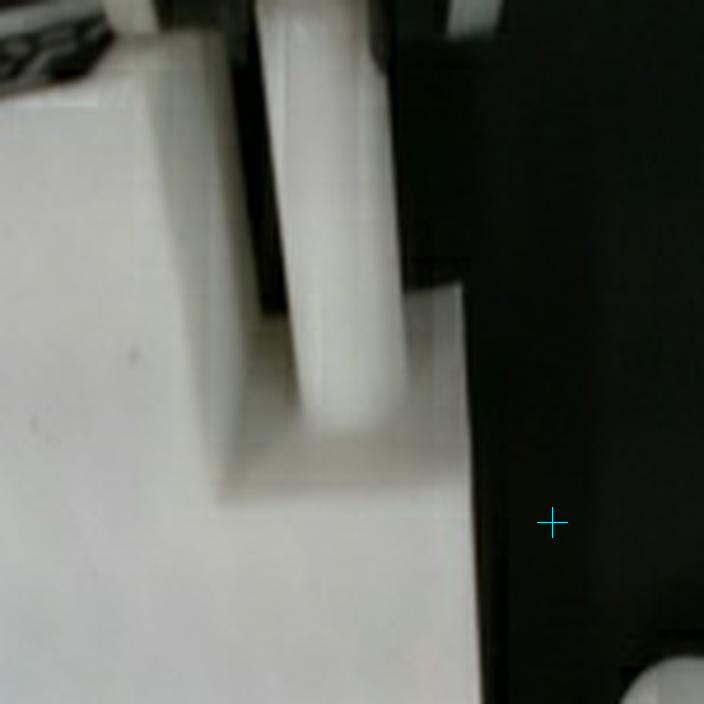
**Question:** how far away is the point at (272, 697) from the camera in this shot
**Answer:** 10.7cm

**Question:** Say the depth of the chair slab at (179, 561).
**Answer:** 10.2cm

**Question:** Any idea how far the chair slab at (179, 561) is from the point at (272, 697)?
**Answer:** 1.8cm

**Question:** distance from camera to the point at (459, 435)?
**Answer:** 10.2cm

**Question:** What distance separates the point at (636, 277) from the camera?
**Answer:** 10.6cm

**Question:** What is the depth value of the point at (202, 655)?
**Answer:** 10.6cm

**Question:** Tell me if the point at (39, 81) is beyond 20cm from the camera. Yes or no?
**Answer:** no

